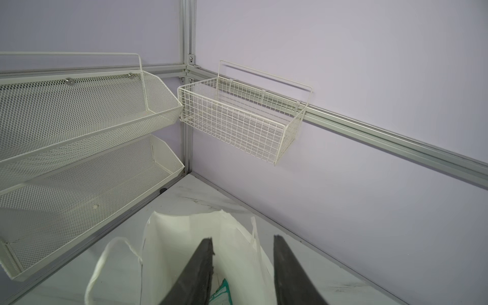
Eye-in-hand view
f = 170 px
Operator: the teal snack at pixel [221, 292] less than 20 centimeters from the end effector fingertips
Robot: No.
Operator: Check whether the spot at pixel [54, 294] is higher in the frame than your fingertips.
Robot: No.
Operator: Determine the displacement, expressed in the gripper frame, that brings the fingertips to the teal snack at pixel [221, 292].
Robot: 4.1 centimeters to the left; 36.0 centimeters down; 14.5 centimeters forward.
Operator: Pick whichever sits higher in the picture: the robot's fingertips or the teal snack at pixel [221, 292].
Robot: The robot's fingertips.
